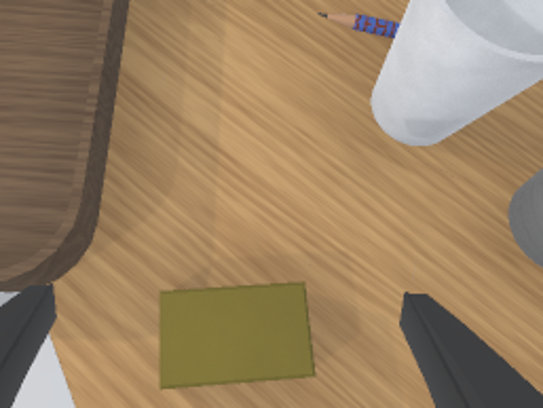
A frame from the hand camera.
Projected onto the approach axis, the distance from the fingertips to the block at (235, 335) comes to 8.2 cm.
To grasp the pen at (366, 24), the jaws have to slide right.
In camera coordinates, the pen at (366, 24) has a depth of 30.0 cm.
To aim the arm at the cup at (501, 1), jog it 12.8 cm right and 5.8 cm up.
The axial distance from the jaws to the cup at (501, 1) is 15.2 cm.
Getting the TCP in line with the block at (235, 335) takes 0.1 cm right and 7.7 cm down.
